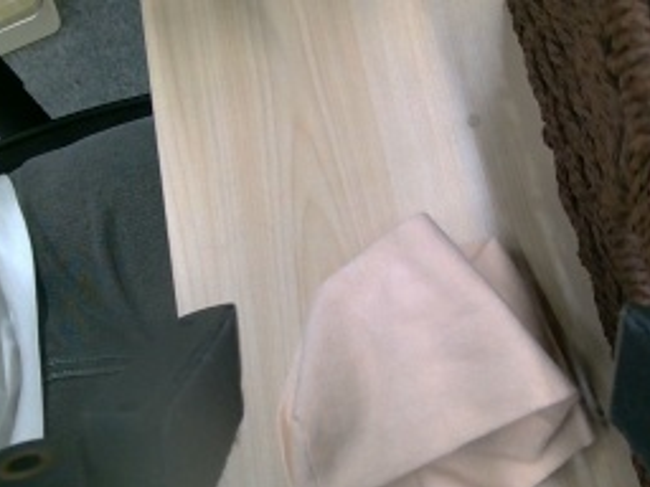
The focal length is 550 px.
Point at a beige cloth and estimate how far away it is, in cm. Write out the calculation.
Position in the image: (432, 417)
Endpoints: (309, 326), (532, 485)
Size in pixels = √((532 − 309)² + (485 − 326)²) = 274 px
Physical size ≈ 10.5 cm
Depth = focal length × physical size / size in pixels = 550 × 10.5 / 274 = 21.1 cm
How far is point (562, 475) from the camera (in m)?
0.21
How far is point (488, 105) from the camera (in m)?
0.25
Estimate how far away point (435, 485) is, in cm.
21.0
